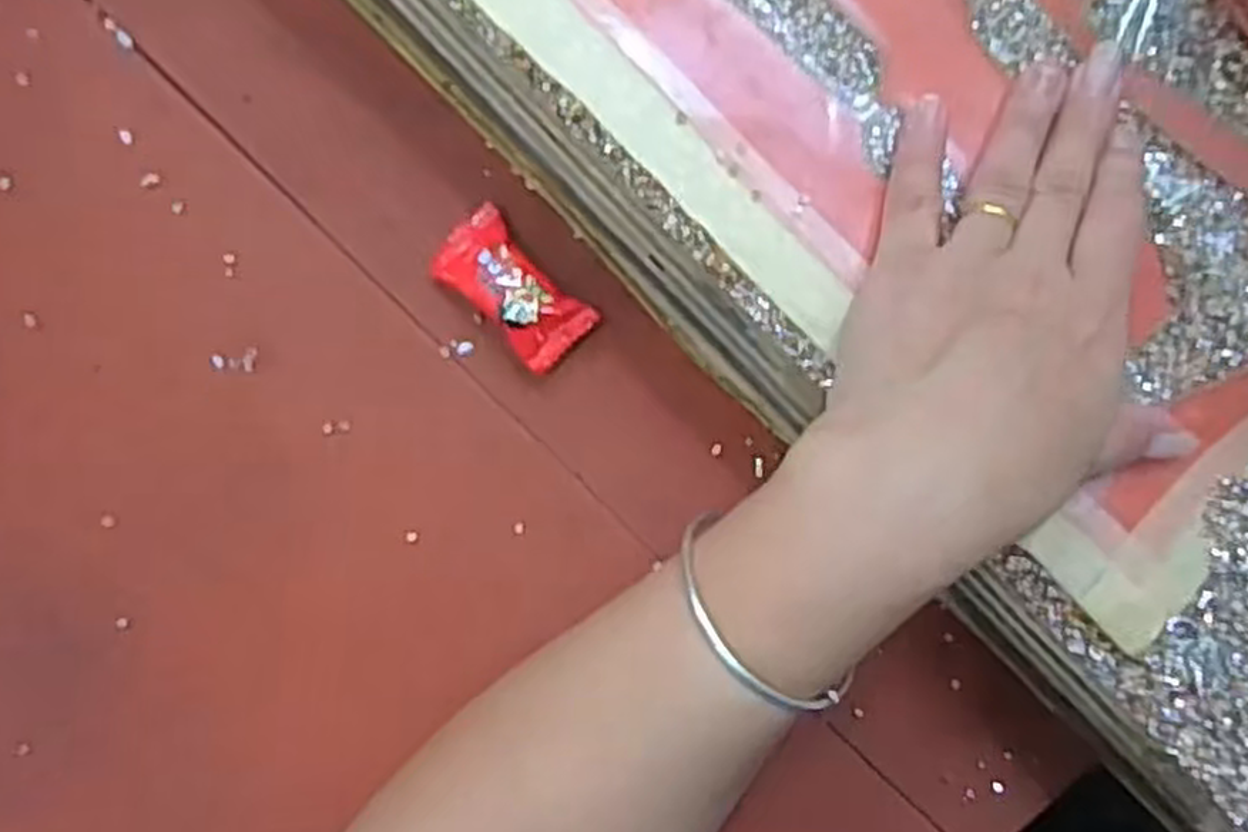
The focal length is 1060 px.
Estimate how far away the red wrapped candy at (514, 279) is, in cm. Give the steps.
Endpoints: (452, 230), (570, 352)
Actual span ≈ 5.3 cm
Span in the image = √((570 - 452)² + (352 - 230)²) = 170 px
Distance from the camera = focal length × actual span / span in the image = 1060 × 5.3 / 170 = 33.0 cm
